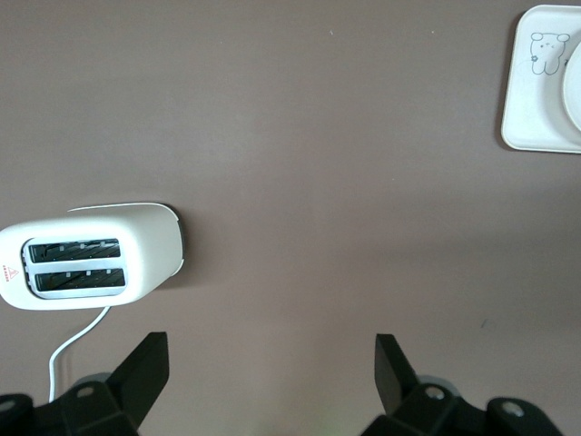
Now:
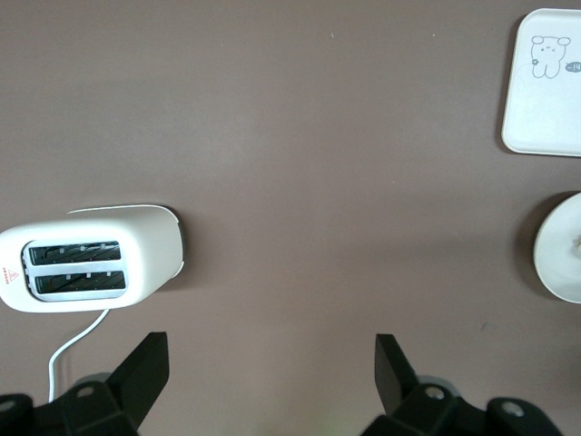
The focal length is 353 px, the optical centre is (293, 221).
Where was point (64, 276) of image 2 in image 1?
[64, 274]
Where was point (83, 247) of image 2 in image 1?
[82, 245]
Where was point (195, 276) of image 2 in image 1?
[195, 274]
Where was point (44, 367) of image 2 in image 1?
[45, 366]
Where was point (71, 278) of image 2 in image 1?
[71, 276]
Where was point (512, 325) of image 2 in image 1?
[513, 323]
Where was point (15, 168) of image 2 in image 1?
[16, 167]
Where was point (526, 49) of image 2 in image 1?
[526, 45]
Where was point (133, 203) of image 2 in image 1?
[133, 201]
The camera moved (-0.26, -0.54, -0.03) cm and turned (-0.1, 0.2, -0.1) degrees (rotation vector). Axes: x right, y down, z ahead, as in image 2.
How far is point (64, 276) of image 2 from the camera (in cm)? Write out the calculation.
In image 1: (64, 274)
Lens distortion: small
Corrected for the turn = (64, 274) rotated by (0.1, -0.2, 0.1) degrees = (62, 273)
Shift in y = 273 - 276 = -3 px, too small to triangulate
Depth by eye ≈ 50.8 cm
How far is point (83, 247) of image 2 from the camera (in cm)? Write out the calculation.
In image 1: (82, 245)
Lens distortion: small
Corrected for the turn = (82, 245) rotated by (0.1, -0.2, 0.1) degrees = (80, 244)
Shift in x = 80 - 83 = -3 px, too small to triangulate
Depth by eye ≈ 50.5 cm
